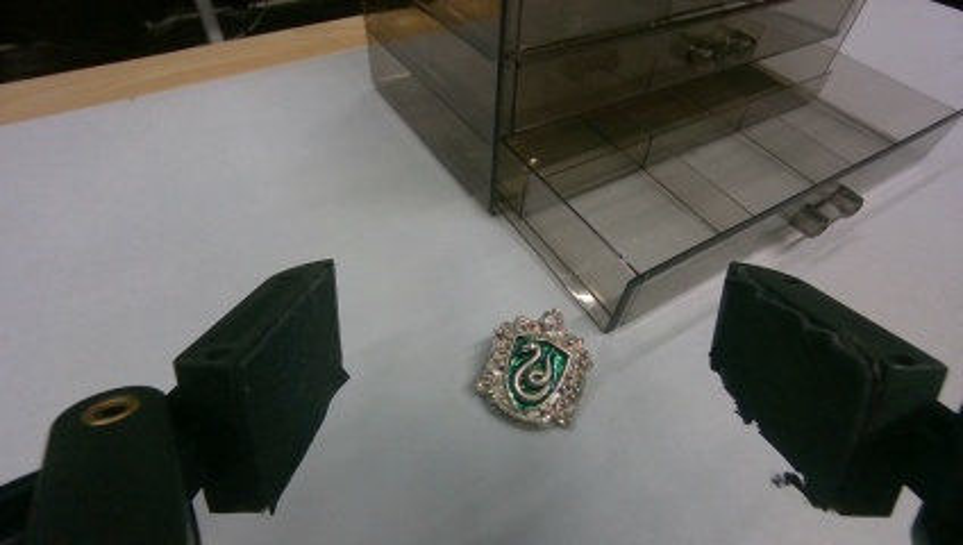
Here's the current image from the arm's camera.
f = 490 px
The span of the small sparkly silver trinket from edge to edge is 32 millimeters.
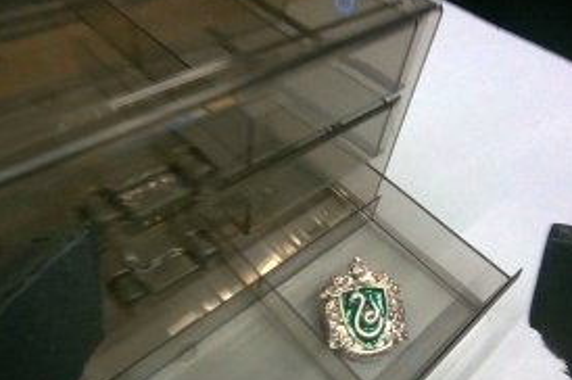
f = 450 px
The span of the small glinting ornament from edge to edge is 32 millimeters.
